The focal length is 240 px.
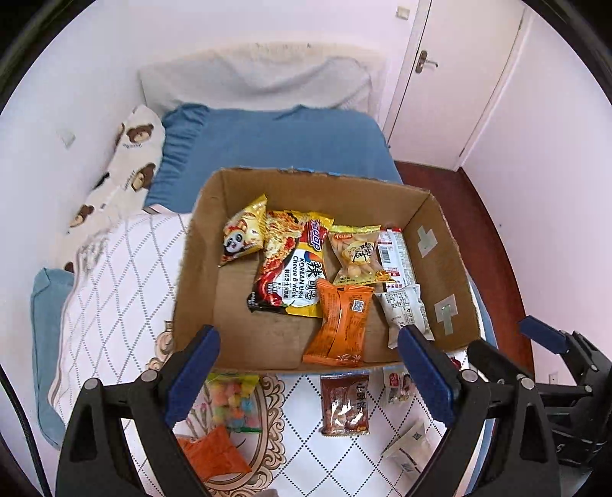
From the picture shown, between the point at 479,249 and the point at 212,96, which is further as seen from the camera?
the point at 479,249

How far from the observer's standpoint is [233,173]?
11.60 inches

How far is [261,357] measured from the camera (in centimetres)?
27.7

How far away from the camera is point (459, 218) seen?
1.59 metres

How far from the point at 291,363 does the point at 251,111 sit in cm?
143.2

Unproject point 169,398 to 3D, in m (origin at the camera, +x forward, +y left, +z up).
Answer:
(0.058, 0.046, -0.046)

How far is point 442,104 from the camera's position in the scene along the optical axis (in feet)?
4.23

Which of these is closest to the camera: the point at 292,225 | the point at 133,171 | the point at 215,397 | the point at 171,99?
the point at 215,397

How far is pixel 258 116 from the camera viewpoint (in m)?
1.18

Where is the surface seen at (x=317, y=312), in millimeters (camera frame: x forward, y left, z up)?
(307, -13, -70)

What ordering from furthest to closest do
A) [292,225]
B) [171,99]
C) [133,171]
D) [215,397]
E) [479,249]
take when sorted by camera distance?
[479,249] → [171,99] → [133,171] → [292,225] → [215,397]

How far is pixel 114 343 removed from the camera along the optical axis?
0.867 feet

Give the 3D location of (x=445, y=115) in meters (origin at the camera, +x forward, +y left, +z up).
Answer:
(1.375, -1.109, 1.163)

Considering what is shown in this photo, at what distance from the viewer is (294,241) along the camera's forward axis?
0.33 meters

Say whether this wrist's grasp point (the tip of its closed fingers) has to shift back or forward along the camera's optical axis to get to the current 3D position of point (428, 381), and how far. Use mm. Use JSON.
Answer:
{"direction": "back", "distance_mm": 57}

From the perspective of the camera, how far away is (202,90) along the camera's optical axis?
3.526ft

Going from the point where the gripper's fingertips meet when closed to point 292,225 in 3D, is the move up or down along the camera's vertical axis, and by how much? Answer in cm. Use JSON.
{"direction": "up", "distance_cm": 8.7}

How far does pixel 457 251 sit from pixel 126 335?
511 millimetres

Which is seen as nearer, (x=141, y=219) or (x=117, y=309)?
(x=117, y=309)

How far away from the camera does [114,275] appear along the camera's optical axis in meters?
0.31

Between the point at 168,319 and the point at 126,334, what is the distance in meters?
0.09

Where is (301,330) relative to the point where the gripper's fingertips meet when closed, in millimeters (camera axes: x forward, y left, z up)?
(172, 7, -59)

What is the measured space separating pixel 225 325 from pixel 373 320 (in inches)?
8.11

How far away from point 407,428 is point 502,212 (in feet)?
6.49

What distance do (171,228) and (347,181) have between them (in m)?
0.30

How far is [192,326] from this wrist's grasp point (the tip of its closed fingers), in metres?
0.16

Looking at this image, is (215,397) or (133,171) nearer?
(215,397)
